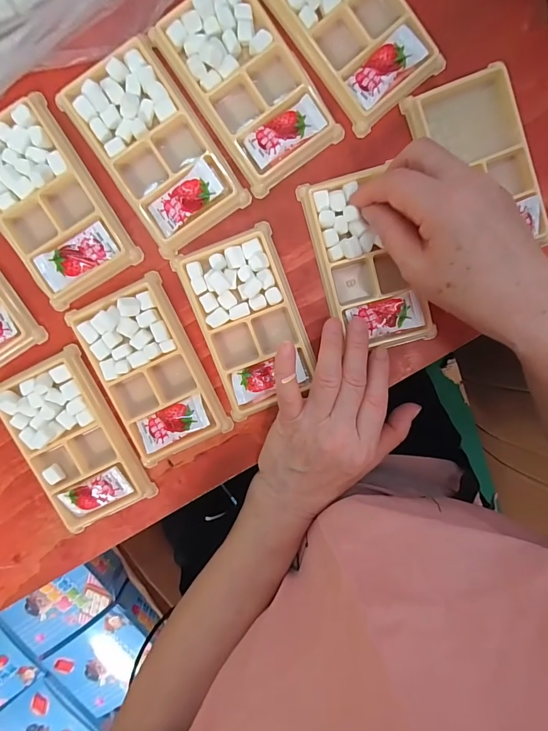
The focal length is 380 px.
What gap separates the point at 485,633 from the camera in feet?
0.648

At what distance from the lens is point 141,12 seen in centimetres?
27.0

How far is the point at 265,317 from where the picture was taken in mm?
305

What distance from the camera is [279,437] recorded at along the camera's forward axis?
292mm

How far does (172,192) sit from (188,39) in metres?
0.106

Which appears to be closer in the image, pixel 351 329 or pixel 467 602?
pixel 467 602

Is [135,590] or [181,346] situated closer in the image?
[181,346]

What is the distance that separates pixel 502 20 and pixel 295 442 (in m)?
0.349

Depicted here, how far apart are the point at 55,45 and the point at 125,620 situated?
747 millimetres

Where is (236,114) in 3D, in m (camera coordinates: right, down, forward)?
(-0.028, -0.189, 0.287)

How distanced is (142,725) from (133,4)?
50.9 centimetres

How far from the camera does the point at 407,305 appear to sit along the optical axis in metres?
0.290

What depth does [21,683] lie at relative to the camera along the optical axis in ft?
2.079

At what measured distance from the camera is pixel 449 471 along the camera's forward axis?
1.393ft

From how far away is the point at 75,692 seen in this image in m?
0.636

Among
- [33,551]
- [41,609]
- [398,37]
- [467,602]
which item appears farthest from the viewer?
[41,609]

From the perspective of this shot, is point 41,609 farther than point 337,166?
Yes

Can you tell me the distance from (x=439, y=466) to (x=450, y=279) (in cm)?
27.4

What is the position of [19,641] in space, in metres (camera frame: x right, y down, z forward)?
(-0.411, 0.447, 0.616)

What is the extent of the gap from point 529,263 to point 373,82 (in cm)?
17.3

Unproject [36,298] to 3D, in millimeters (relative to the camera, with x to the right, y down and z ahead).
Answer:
(-185, -52, 297)

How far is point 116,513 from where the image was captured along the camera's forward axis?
32.2cm

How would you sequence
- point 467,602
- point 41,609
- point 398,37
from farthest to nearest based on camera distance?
1. point 41,609
2. point 398,37
3. point 467,602
